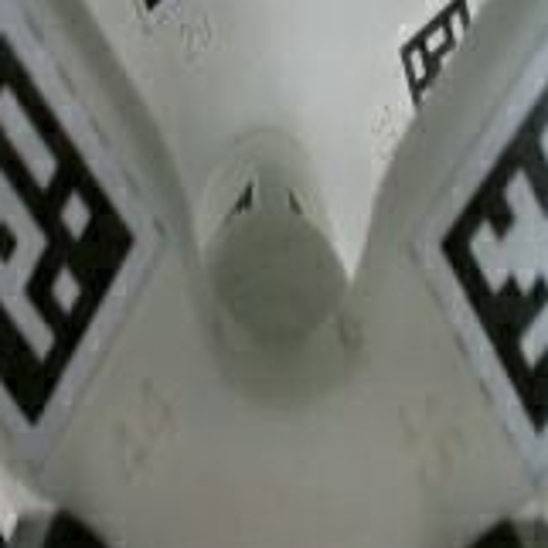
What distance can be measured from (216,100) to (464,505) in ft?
0.362

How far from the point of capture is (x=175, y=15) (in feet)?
0.510

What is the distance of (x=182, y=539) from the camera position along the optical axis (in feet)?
0.225

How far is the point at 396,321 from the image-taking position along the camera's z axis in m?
0.064

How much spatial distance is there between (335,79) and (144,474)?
0.113m

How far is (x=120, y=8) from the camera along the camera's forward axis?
154mm

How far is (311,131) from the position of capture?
0.541 feet

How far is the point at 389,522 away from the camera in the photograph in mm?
69

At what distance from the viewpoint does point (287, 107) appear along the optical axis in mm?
163

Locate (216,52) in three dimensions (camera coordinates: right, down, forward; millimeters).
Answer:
(-17, -37, 158)

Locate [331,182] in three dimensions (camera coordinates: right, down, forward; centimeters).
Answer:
(1.8, -1.6, 16.8)

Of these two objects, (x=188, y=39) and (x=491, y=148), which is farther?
(x=188, y=39)

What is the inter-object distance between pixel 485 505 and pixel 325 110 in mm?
105

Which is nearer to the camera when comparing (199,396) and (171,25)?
(199,396)

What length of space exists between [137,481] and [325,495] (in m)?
0.023

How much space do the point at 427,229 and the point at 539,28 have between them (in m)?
0.016

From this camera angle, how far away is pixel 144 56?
0.157 m

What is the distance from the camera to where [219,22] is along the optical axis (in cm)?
15.7

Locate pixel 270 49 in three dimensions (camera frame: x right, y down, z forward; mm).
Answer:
(-1, -38, 159)

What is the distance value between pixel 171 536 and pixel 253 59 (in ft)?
0.350
